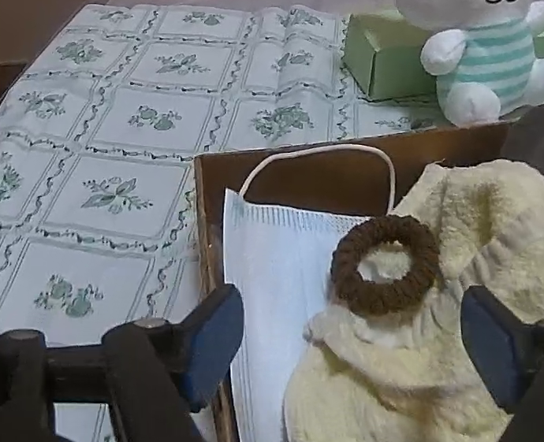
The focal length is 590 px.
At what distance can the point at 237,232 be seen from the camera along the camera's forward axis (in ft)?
0.868

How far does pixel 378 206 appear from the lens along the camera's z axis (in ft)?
1.073

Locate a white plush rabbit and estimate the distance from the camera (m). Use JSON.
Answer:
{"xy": [475, 1], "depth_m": 0.355}

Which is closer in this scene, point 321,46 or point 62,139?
point 62,139

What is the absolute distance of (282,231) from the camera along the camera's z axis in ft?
0.880

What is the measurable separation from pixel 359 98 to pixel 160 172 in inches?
6.53

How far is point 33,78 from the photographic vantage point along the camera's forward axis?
46.9 centimetres

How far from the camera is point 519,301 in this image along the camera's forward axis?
20.4 cm

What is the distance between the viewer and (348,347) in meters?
0.222

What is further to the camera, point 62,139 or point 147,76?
point 147,76

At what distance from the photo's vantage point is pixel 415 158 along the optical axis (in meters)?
0.309

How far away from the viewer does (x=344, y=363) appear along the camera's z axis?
223 mm

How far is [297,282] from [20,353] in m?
0.172

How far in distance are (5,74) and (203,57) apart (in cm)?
119.5

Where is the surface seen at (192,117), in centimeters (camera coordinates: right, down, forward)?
(-6.0, -7.6, 43.3)

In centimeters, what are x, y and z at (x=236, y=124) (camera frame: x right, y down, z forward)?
(-2.7, -6.9, 42.5)

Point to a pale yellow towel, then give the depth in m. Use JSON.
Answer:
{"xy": [493, 222], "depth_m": 0.231}

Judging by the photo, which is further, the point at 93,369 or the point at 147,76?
the point at 147,76

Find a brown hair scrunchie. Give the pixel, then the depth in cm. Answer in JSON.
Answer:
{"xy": [385, 263], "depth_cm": 25.6}

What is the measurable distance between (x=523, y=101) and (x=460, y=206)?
19.9 centimetres

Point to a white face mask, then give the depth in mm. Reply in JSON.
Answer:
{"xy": [273, 276], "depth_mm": 255}

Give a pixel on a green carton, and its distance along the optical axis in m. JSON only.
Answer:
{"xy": [385, 47], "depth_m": 0.420}
